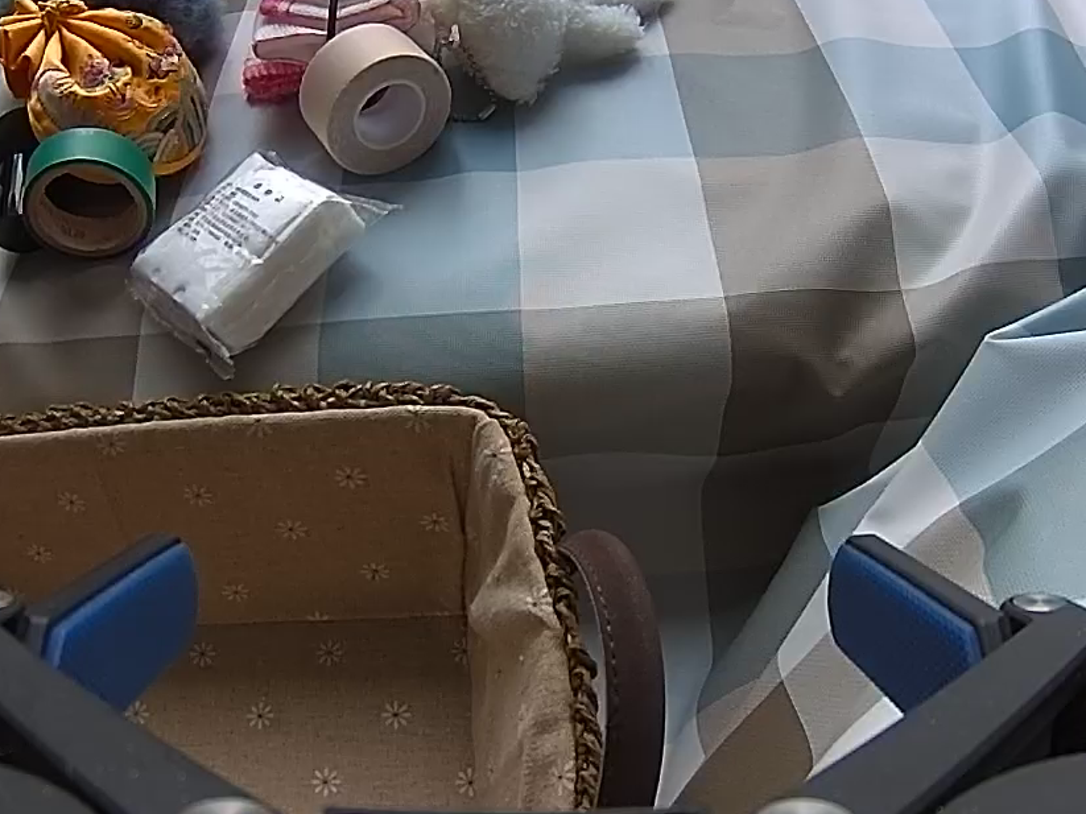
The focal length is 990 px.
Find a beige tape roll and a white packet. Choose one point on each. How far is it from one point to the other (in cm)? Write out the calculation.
Beige tape roll: pixel (374, 98), depth ≈ 33.1 cm
White packet: pixel (227, 271), depth ≈ 28.7 cm
Gap in the image plane ≈ 7.1 cm
Depth gap = 33.1 - 28.7 = 4.4 cm
Total distance = sqrt(gap in the image plane^2 + depth gap^2) = sqrt(7.1^2 + 4.4^2) = 8.4 cm
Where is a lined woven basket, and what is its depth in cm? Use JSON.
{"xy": [388, 645], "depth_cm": 31.8}
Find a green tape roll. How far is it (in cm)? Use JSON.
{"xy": [87, 199], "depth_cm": 32.3}
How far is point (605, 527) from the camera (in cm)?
31.8
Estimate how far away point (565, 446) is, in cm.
30.3
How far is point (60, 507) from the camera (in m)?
0.292
